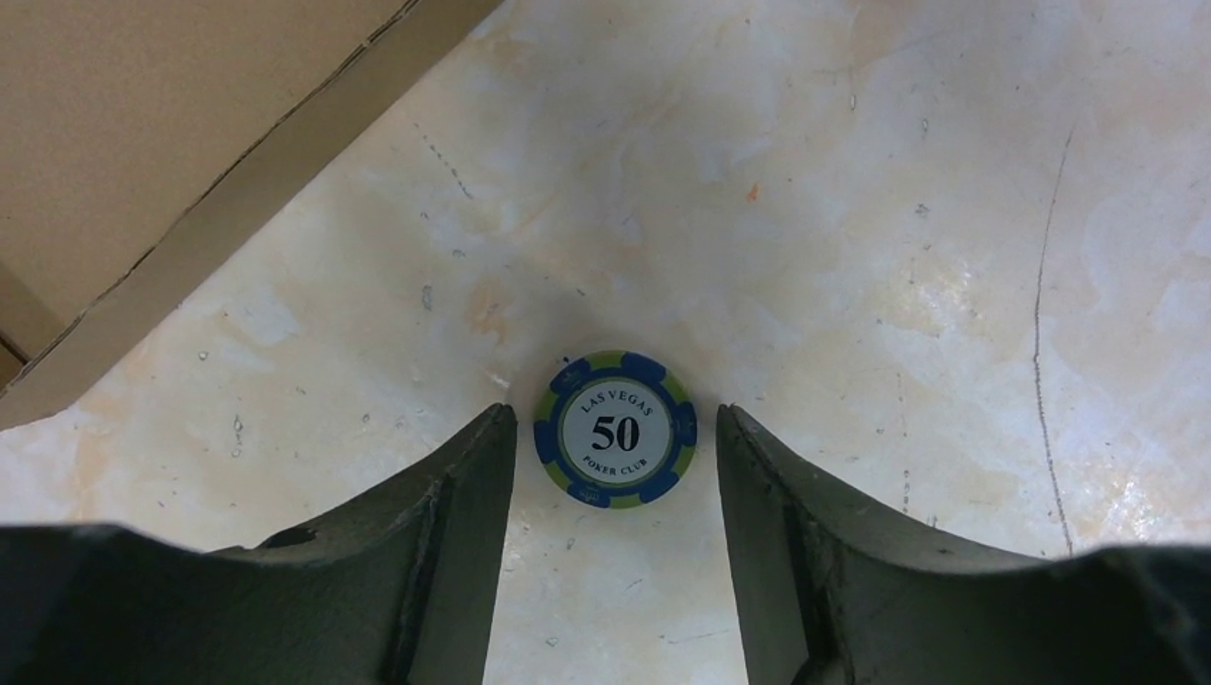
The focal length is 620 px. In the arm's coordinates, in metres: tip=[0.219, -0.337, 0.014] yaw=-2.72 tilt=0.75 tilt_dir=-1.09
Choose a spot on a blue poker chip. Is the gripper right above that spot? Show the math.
Blue poker chip: pixel (616, 420)
Spot straight below the gripper: (616, 420)
Offset right in the picture: about 0.000 m
Offset up in the picture: about 0.000 m
Picture right, in the arm's axes = (cos(yaw), sin(yaw)) = (cos(-2.72), sin(-2.72)) = (-0.912, -0.409)
Picture up, in the arm's axes = (-sin(yaw), cos(yaw)) = (0.409, -0.912)
Move = offset right * picture right + offset up * picture up = 0.000 * (-0.912, -0.409) + 0.000 * (0.409, -0.912) = (0.000, 0.000) m
Target = tip + move = (0.219, -0.337) + (0.000, 0.000) = (0.219, -0.337) m
Length of the move = sqrt(0.000^2 + 0.000^2) = 0.000 m
Lined up (within 0.02 m)? 0.000 < 0.02, so yes
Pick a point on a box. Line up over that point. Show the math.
Box: pixel (187, 106)
Spot straight below the gripper: (616, 420)
Offset right in the picture: about -0.099 m
Offset up in the picture: about 0.074 m
Picture right, in the arm's axes = (cos(yaw), sin(yaw)) = (cos(-2.72), sin(-2.72)) = (-0.912, -0.409)
Picture up, in the arm's axes = (-sin(yaw), cos(yaw)) = (0.409, -0.912)
Move = offset right * picture right + offset up * picture up = -0.099 * (-0.912, -0.409) + 0.074 * (0.409, -0.912) = (0.121, -0.027) m
Target = tip + move = (0.219, -0.337) + (0.121, -0.027) = (0.340, -0.364) m
Length of the move = sqrt(0.121^2 + (-0.027)^2) = 0.124 m
Already lined up (within 0.02 m)? 0.124 >= 0.02, so no
